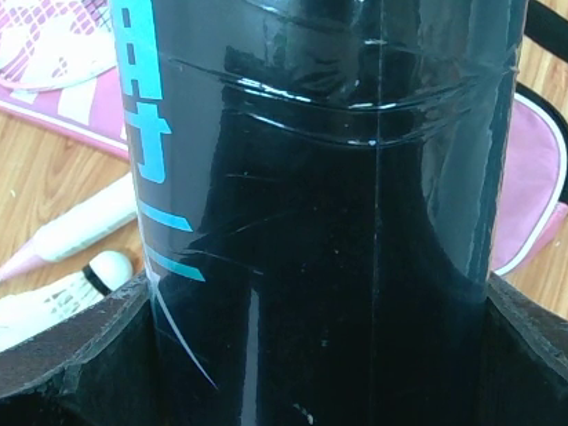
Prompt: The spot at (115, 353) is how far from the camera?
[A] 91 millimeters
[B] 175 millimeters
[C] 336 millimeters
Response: A

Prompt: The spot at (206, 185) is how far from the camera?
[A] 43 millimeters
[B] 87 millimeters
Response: B

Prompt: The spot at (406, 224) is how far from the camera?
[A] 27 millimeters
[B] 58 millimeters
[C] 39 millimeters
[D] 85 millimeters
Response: D

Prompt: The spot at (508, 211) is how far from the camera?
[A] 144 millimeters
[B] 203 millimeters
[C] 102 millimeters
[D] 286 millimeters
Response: D

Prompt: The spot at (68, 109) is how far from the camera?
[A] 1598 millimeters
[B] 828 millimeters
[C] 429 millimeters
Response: C

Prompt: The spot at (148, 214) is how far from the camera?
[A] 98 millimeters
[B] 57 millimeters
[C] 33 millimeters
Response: A

